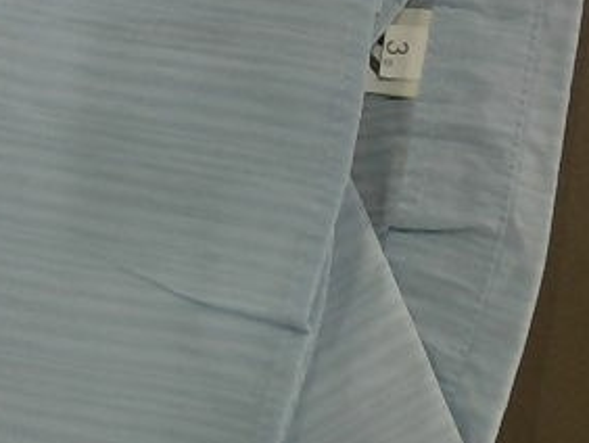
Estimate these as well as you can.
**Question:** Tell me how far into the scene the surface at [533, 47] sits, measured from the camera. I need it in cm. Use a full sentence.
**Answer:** The surface at [533, 47] lies at roughly 26 cm from the camera.

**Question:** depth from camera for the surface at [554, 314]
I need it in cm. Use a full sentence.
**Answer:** From the lens, the surface at [554, 314] is about 26 cm away.

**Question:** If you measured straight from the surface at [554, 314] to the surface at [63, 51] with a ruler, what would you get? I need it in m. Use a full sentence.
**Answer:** The estimated distance from the surface at [63, 51] to the surface at [554, 314] is 0.15 m.

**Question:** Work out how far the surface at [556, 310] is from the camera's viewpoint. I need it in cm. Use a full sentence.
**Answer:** The surface at [556, 310] is at a depth of 26 cm.

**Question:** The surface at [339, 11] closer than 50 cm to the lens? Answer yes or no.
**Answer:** Yes

